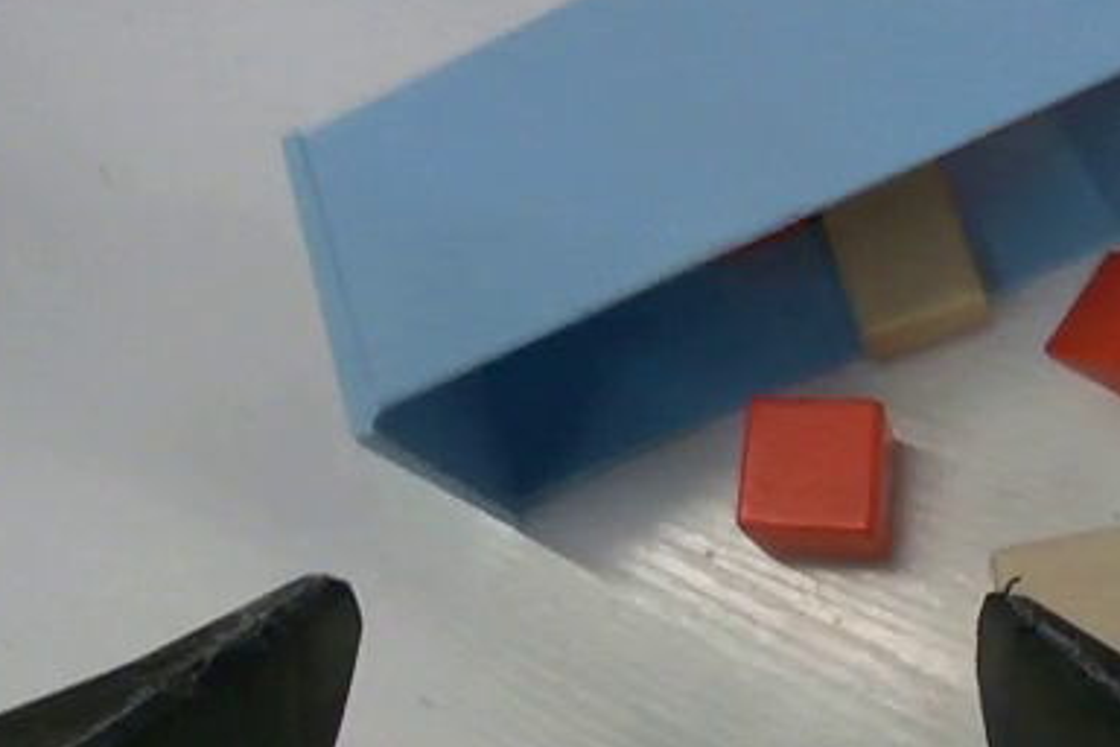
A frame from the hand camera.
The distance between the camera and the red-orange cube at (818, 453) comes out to 243 mm.
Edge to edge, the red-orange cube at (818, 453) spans 31 mm.
